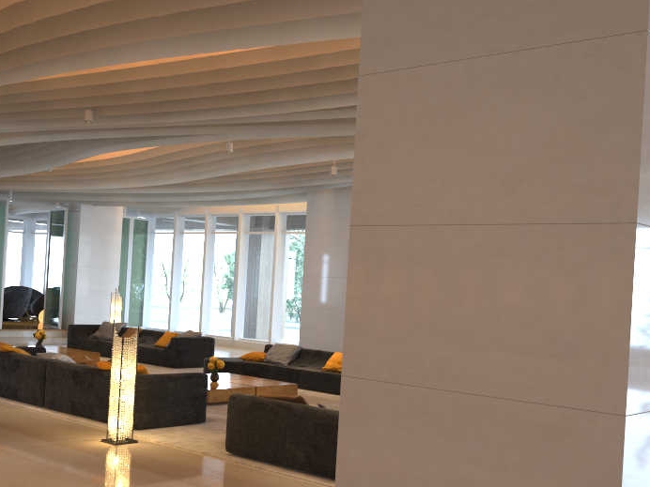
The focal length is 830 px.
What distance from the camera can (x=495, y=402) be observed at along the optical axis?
9.58ft

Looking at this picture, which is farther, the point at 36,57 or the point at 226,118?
the point at 226,118

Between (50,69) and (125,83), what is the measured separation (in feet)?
5.53

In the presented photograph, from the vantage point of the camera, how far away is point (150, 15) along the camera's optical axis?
22.3 ft

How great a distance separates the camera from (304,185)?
1545 centimetres

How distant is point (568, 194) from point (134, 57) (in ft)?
18.3

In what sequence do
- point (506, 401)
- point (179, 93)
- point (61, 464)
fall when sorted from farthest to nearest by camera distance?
1. point (179, 93)
2. point (61, 464)
3. point (506, 401)

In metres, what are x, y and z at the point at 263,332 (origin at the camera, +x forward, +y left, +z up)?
(21.35, 1.56, -2.28)

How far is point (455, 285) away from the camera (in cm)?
309

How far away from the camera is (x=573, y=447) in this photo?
270cm

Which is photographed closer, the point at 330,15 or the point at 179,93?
the point at 330,15

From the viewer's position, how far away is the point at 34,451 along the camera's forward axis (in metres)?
7.70

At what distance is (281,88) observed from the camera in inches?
356

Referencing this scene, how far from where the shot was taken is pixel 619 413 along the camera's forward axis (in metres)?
2.60

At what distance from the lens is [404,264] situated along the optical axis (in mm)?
3263

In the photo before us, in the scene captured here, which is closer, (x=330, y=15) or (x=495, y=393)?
(x=495, y=393)

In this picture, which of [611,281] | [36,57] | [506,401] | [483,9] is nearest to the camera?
[611,281]

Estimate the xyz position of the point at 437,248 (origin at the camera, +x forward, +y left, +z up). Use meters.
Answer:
(3.16, -0.43, -0.02)

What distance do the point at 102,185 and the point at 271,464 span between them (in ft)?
39.6

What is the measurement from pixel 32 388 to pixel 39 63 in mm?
4047

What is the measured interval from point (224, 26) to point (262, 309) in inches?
597

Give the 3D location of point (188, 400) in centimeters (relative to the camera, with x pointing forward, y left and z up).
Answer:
(934, 151, -175)

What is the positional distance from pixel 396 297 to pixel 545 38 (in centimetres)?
112
